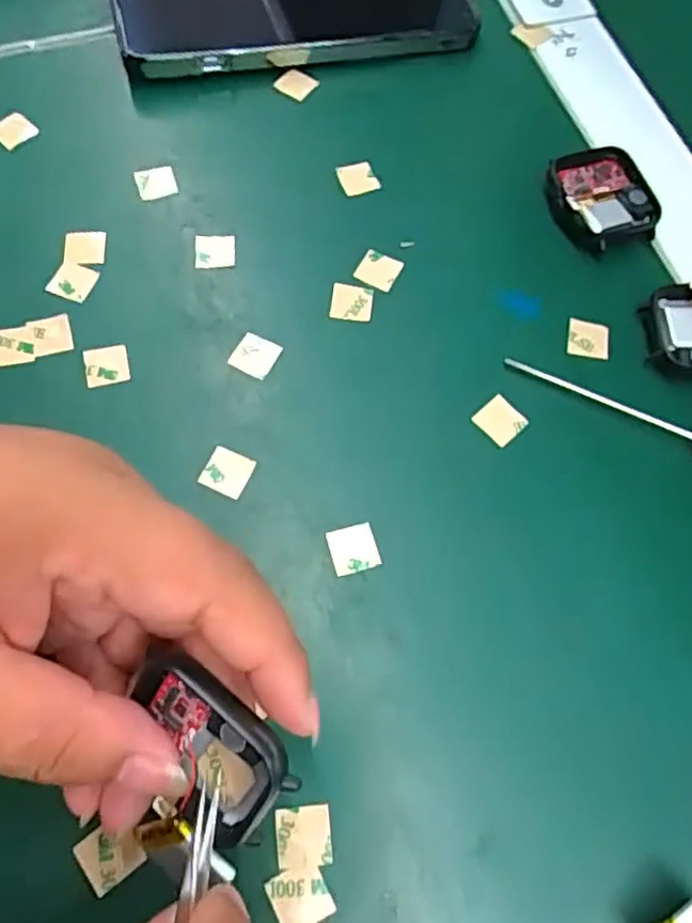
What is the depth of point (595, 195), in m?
0.278
